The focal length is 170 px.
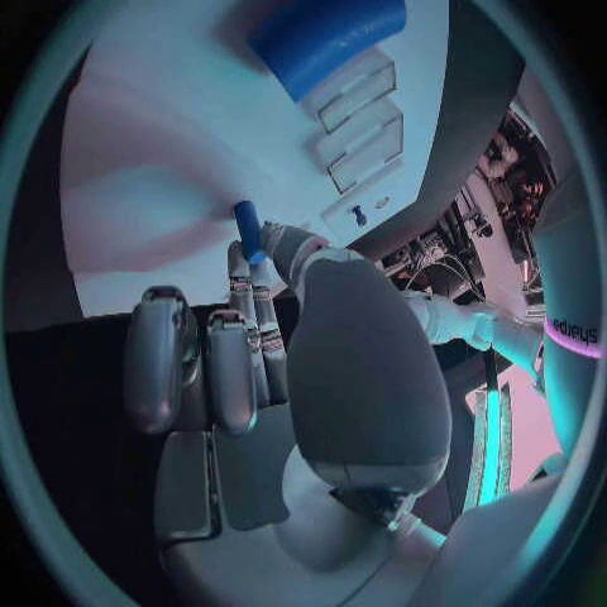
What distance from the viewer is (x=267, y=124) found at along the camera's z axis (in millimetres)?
79

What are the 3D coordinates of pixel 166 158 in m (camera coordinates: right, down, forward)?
(-0.071, -0.062, 0.062)

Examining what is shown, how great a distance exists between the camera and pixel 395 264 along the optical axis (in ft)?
4.86

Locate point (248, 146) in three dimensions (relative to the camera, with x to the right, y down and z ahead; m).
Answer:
(-0.031, -0.077, 0.085)

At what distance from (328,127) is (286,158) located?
0.04 m

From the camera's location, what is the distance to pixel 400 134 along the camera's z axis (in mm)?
94

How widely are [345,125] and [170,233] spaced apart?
14.1 cm

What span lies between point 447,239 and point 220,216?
85.4cm

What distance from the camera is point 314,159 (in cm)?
11.7

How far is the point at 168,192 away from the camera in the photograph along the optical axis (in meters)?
0.08

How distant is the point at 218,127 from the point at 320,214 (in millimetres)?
142

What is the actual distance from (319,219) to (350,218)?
0.06 metres

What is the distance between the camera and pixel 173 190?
0.08 meters

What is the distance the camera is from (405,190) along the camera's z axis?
214 millimetres

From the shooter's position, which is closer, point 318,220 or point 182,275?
point 182,275

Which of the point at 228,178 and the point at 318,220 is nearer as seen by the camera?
the point at 228,178

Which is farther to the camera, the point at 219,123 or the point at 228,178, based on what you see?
the point at 228,178

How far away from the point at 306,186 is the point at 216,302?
217 mm

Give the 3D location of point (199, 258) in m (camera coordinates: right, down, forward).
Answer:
(-0.100, -0.036, 0.151)

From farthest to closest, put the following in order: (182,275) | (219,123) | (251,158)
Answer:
(182,275) > (251,158) > (219,123)

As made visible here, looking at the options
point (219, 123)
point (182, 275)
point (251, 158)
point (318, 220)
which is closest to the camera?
point (219, 123)

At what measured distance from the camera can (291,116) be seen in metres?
0.08

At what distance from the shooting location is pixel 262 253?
11.2 centimetres
